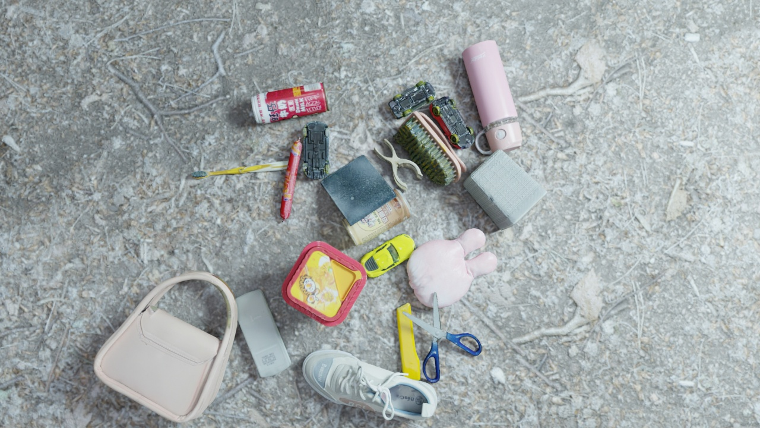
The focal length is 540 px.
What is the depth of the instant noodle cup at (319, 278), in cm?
92.2
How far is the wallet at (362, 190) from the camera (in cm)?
96.3
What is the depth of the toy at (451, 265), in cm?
97.1
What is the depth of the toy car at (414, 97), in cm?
100.2
